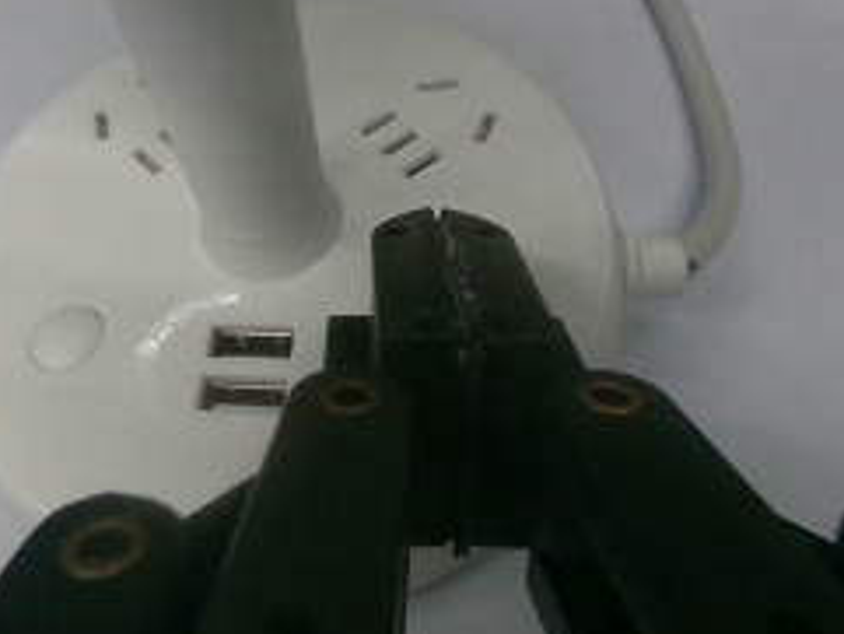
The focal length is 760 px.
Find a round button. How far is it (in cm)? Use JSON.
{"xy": [64, 338], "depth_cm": 12.3}
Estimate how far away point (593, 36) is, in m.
0.192
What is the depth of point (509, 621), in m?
0.121
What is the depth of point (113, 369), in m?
0.119
